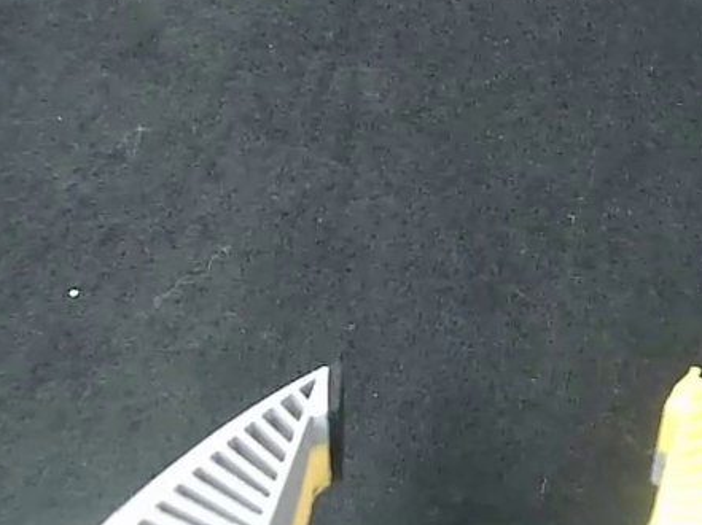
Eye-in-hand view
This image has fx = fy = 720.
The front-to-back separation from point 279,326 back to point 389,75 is 39 mm.
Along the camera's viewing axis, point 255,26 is 252 mm out.
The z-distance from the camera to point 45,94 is 237 mm.
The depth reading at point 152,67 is 243 mm.
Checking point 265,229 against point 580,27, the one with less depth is point 265,229.
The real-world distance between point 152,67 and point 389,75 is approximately 78 mm.
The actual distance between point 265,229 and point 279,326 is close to 32 mm.
